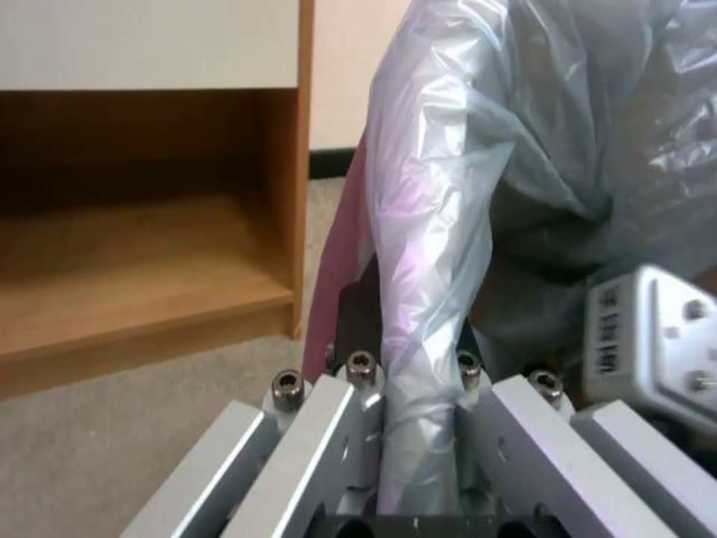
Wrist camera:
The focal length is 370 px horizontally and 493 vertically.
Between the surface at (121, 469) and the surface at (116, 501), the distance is 2.6 cm.
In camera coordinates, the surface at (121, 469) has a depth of 39.2 cm.
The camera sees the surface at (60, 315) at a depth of 41.2 cm.
